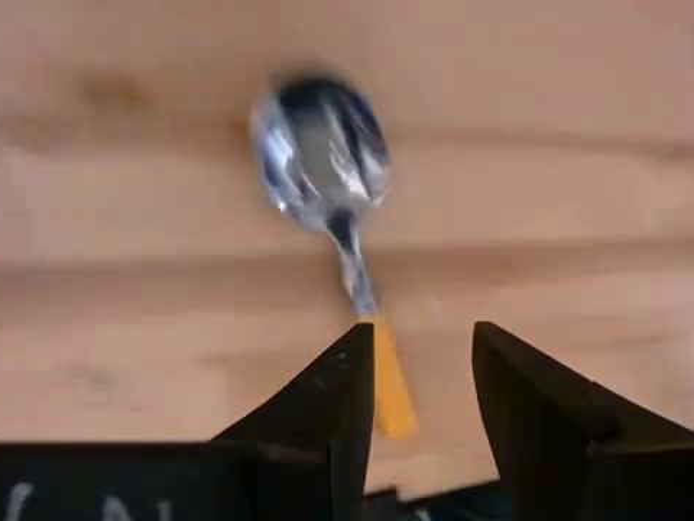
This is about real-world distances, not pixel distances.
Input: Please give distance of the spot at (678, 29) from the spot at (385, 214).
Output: I get 14.1 centimeters.
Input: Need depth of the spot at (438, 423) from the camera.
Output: The spot at (438, 423) sits about 28.4 centimeters away.
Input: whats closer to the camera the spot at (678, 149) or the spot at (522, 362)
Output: the spot at (522, 362)
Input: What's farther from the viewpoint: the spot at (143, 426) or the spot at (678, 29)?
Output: That's the spot at (143, 426).
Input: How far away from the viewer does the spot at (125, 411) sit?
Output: It's 20.7 centimeters away.
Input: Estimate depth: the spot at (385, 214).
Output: 19.0 centimeters, roughly.
